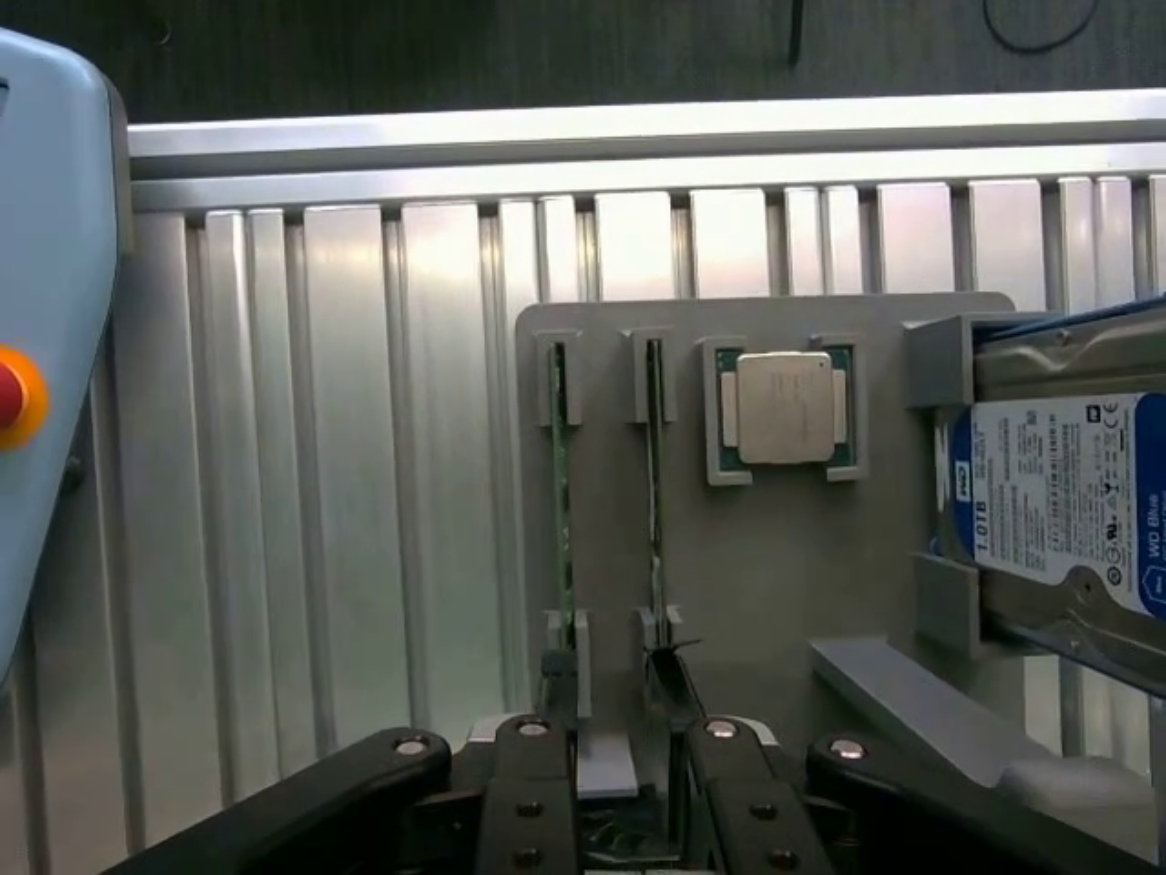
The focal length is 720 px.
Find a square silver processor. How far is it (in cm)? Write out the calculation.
Position in the image: (784, 387)
Endpoints: (785, 352), (785, 463)
Span in pixels = 463 - 352 = 111 px
Actual span: about 4.3 cm
Depth = focal length * actual span / span in pixels = 720 * 4.3 / 111 = 27.9 cm
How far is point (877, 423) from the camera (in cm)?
29.5
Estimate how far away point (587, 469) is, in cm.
29.0
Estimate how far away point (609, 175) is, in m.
0.297
